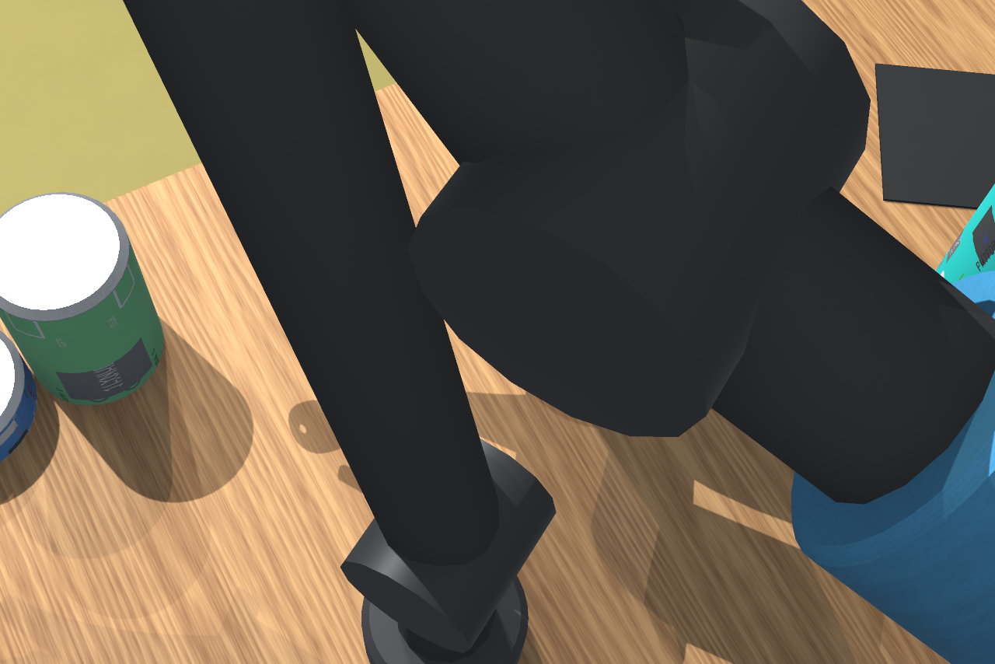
The z-distance from the camera to the can near column 77, row 298 is 658 millimetres.
The surface at column 191, row 88 is at a depth of 311 millimetres.
The distance from the camera to the surface at column 630, row 453 is 755 millimetres.
The surface at column 633, row 12 appears at a camera distance of 230 millimetres.
Of the surface at column 975, row 277 and the surface at column 134, row 379, the more distant from the viewpoint is the surface at column 134, row 379.
